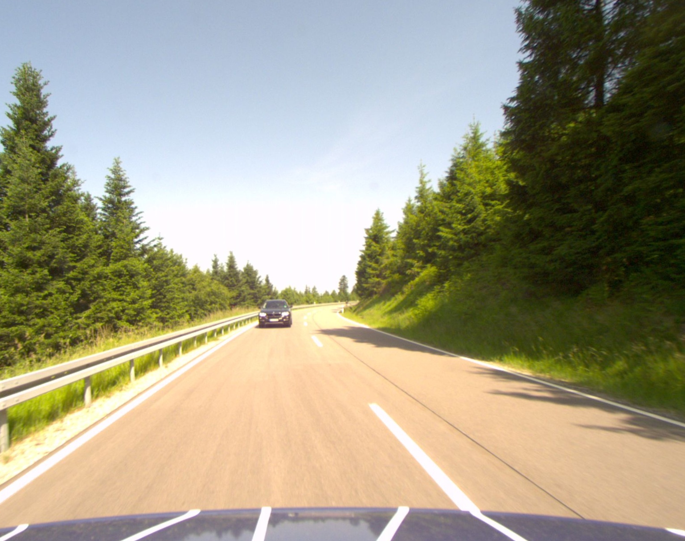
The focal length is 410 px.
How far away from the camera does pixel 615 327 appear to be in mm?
11084

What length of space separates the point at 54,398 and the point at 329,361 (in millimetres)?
7168

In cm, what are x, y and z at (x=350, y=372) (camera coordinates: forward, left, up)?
(926, -10, -235)

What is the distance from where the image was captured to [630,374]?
956 centimetres

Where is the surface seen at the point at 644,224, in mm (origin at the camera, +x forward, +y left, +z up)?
(11008, -6719, 974)

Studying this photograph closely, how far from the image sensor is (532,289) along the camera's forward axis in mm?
14555

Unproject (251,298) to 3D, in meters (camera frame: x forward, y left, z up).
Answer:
(62.96, 15.02, -4.45)

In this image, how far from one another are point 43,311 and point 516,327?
59.7ft

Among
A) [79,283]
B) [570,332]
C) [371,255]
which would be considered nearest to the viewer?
[570,332]

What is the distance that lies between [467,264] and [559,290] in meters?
9.74

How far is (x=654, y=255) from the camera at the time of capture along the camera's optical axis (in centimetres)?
1098

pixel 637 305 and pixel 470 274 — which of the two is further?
pixel 470 274

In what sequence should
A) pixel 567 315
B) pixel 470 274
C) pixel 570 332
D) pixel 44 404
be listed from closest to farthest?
pixel 44 404, pixel 570 332, pixel 567 315, pixel 470 274

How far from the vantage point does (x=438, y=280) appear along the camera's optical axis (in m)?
29.0

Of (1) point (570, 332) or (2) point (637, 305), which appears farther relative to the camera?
(1) point (570, 332)

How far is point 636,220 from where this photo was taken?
11597mm

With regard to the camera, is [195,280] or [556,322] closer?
[556,322]

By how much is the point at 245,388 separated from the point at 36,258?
43.4 feet

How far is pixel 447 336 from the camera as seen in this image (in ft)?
52.9

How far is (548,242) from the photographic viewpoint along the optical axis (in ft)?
47.1

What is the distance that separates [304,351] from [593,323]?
26.1ft

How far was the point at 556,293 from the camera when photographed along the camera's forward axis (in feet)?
47.0

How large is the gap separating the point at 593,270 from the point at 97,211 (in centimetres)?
2728
